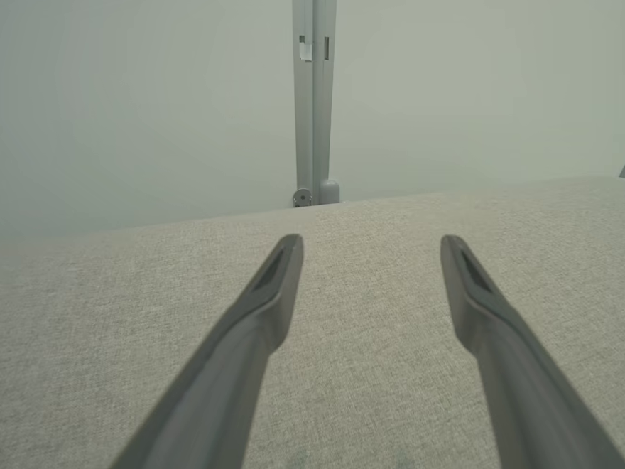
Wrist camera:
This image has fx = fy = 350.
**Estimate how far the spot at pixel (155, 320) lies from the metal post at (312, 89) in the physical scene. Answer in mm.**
476mm.

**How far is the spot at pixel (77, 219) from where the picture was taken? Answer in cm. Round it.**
60cm.

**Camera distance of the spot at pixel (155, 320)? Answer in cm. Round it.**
23cm.

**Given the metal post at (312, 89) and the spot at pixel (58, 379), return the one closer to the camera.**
The spot at pixel (58, 379).

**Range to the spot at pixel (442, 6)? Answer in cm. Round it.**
56cm.

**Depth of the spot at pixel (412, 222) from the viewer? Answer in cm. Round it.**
33cm.

